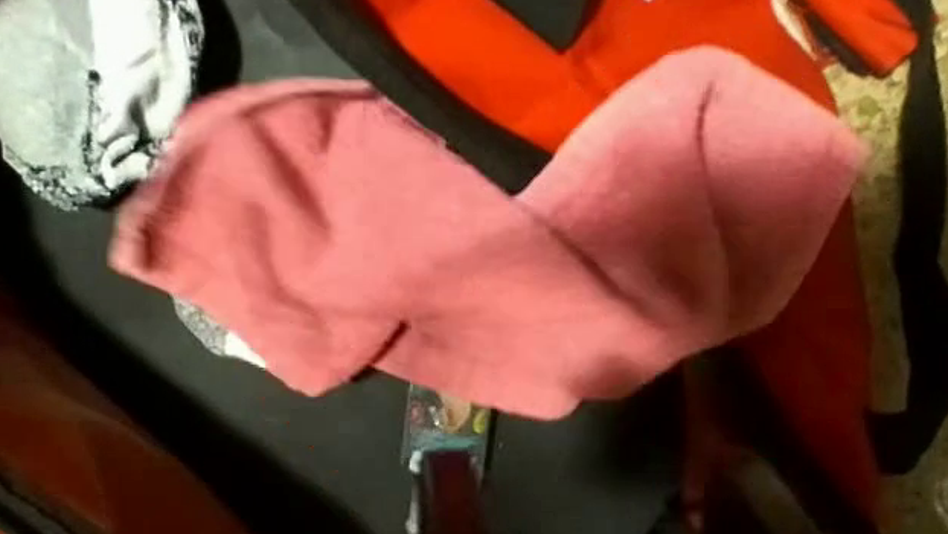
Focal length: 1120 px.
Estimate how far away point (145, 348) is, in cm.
49.3
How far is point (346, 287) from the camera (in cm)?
38.7
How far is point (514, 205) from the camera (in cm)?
36.1
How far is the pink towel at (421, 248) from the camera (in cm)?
39.1
